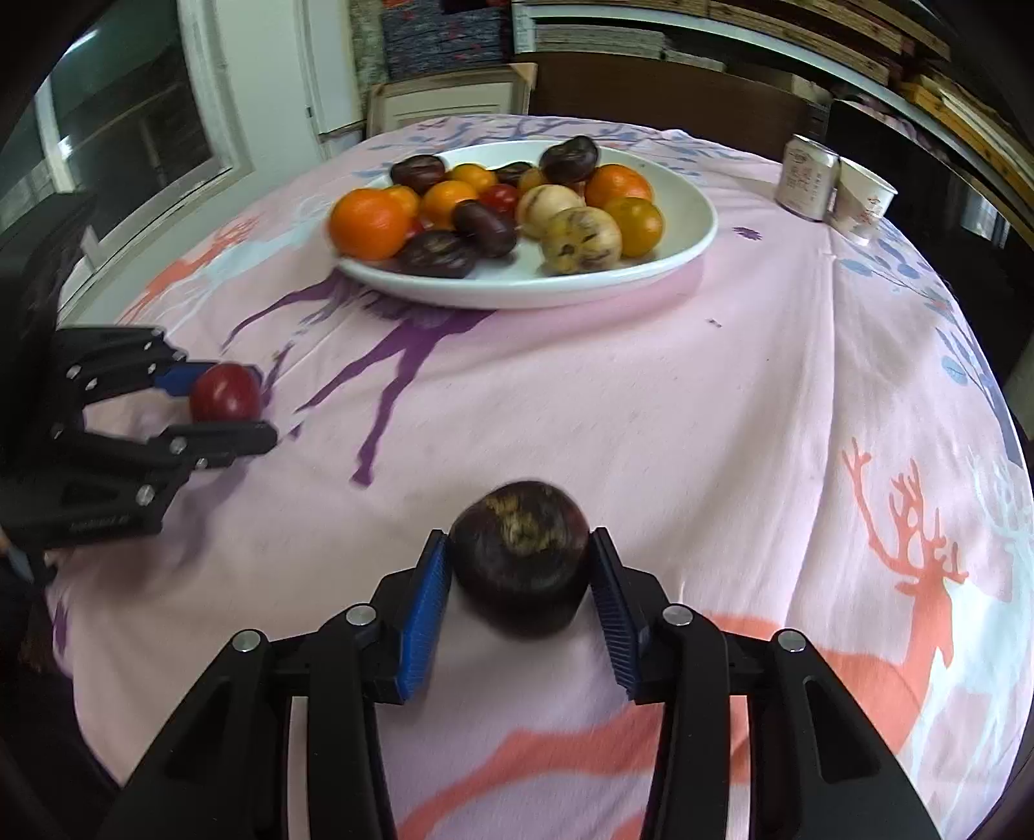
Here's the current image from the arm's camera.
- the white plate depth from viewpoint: 153 mm
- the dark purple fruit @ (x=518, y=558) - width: 39 mm
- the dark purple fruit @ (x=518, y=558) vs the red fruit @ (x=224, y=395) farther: the red fruit
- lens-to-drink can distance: 250 mm
